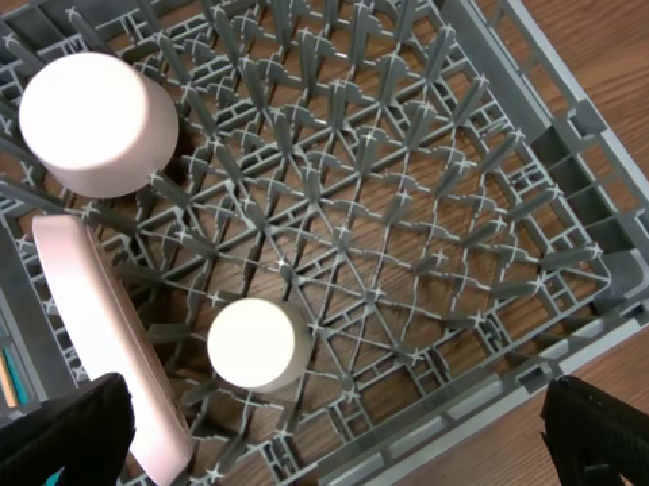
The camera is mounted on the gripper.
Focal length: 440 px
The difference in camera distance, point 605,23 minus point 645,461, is 15.3 inches.
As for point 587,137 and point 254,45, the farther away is point 254,45.
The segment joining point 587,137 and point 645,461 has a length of 13.5 inches.
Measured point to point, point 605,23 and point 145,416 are 21.9 inches apart.
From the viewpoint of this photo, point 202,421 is 14.6 inches away.
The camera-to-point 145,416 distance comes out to 8.7 inches.
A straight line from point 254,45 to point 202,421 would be 14.2 inches long.
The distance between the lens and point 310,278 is 15.6 inches.
